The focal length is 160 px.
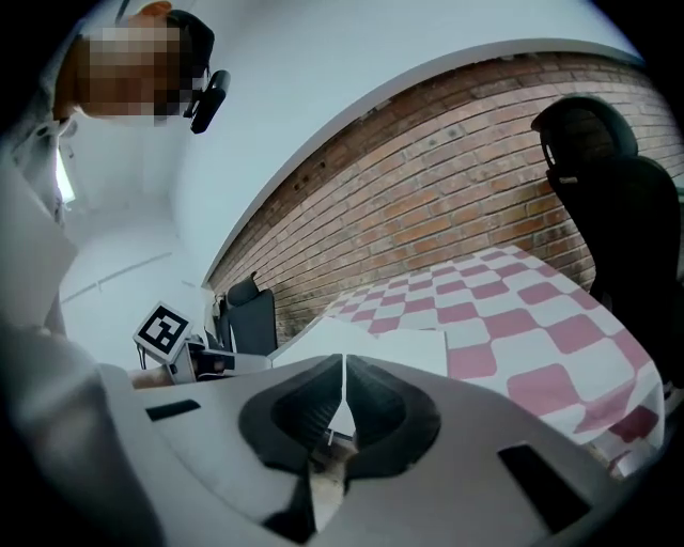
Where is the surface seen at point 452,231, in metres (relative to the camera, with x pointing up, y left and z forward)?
(0.163, -0.413, 0.541)

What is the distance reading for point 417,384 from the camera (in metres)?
0.060

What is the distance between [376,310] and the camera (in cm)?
50.1

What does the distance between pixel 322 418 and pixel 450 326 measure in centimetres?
30.9

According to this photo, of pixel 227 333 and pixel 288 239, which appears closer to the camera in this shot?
pixel 288 239

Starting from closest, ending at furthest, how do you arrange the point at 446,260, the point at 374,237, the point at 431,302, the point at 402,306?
the point at 431,302, the point at 402,306, the point at 446,260, the point at 374,237

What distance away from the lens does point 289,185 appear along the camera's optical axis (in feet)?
2.641

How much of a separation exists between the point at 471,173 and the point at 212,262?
6.706 feet

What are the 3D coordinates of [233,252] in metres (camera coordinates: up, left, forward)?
(0.200, 1.041, 1.340)

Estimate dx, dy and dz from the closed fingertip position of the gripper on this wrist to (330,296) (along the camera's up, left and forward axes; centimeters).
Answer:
(-8.0, 7.3, 83.5)

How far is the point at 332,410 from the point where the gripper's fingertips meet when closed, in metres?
0.040

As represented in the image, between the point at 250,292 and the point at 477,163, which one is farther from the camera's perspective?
the point at 250,292

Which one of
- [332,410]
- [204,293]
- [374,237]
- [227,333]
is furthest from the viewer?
[204,293]

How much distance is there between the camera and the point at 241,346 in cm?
95.5

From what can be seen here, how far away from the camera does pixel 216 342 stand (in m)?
1.225

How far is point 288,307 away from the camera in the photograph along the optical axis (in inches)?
47.22

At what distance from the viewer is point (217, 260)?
1375 millimetres

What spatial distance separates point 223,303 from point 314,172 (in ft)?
4.767

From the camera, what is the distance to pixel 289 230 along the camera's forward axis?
91.9cm

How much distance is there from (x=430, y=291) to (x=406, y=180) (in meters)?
0.428

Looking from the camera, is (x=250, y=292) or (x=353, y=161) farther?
(x=250, y=292)

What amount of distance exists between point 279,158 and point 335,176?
27.5 cm

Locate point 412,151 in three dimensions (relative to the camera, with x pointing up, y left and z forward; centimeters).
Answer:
(46.6, -25.6, 50.0)

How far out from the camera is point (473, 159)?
410 mm

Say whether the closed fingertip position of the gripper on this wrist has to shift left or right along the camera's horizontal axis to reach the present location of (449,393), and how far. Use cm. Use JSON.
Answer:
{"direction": "right", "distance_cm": 4.9}

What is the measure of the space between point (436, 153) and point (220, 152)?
129.7 centimetres

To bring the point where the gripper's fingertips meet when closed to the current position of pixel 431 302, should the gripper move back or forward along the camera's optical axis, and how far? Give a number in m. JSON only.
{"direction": "forward", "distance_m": 0.287}
